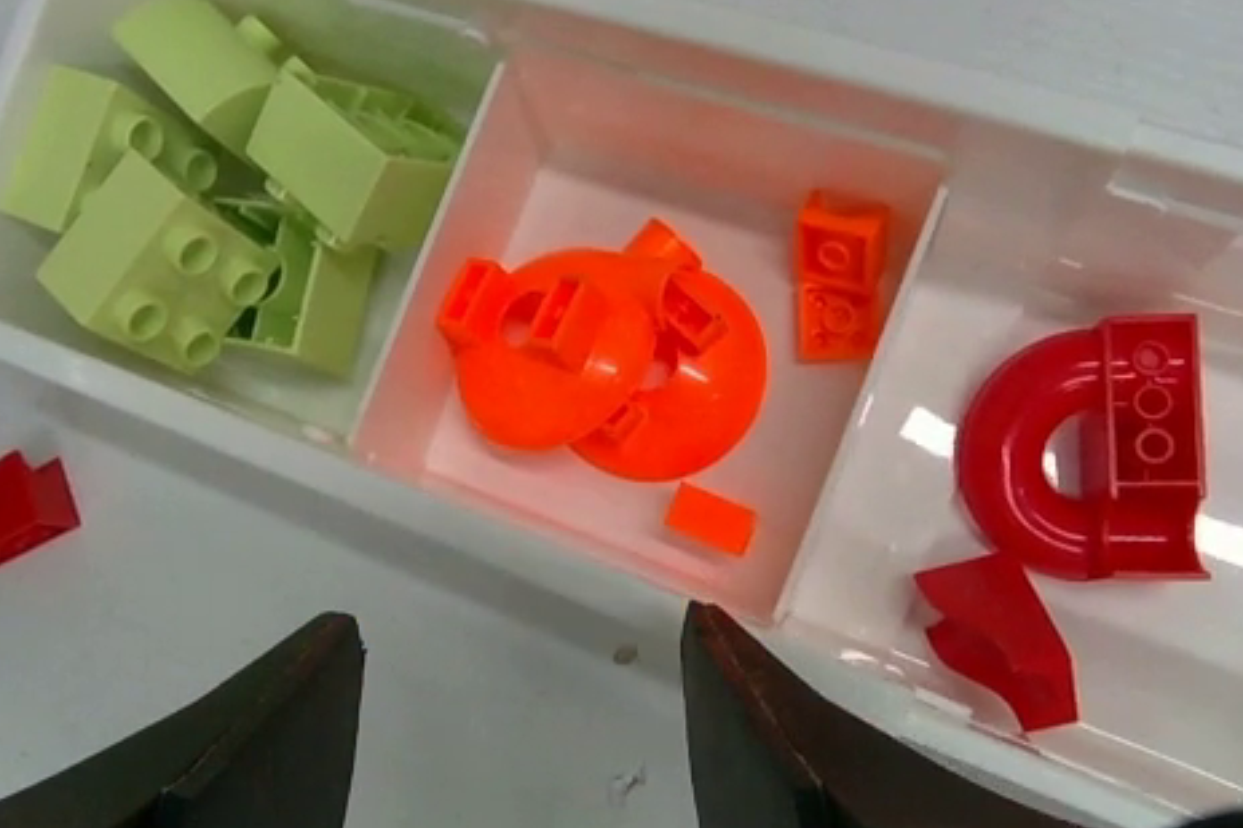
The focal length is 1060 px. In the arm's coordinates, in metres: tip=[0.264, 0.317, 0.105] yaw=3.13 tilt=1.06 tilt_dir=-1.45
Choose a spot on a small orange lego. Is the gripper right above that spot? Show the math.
Small orange lego: at (716, 521)
Spot straight below the gripper: (624, 645)
Gap right in the image ≈ 0.022 m
Gap up in the image ≈ 0.023 m
Image right, in the arm's axes = (cos(yaw), sin(yaw)) = (cos(3.13), sin(3.13)) = (-1.000, 0.012)
Image up, in the arm's axes = (-sin(yaw), cos(yaw)) = (-0.012, -1.000)
Move = gap right * image right + gap up * image up = 0.022 * (-1.000, 0.012) + 0.023 * (-0.012, -1.000) = (-0.022, -0.023) m
New position = tip + move = (0.264, 0.317) + (-0.022, -0.023) = (0.242, 0.294) m
Length of the move = sqrt((-0.022)^2 + (-0.023)^2) = 0.032 m
Lined up (within 0.02 m)? 0.032 >= 0.02, so no
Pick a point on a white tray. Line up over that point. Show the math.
White tray: at (620, 105)
Spot straight below the gripper: (624, 645)
Gap right in the image ≈ 0.008 m
Gap up in the image ≈ 0.102 m
Image right, in the arm's axes = (cos(yaw), sin(yaw)) = (cos(3.13), sin(3.13)) = (-1.000, 0.012)
Image up, in the arm's axes = (-sin(yaw), cos(yaw)) = (-0.012, -1.000)
Move = gap right * image right + gap up * image up = 0.008 * (-1.000, 0.012) + 0.102 * (-0.012, -1.000) = (-0.009, -0.102) m
New position = tip + move = (0.264, 0.317) + (-0.009, -0.102) = (0.255, 0.215) m
Length of the move = sqrt((-0.009)^2 + (-0.102)^2) = 0.102 m
Lined up before the move (within 0.02 m)? 0.102 >= 0.02, so no
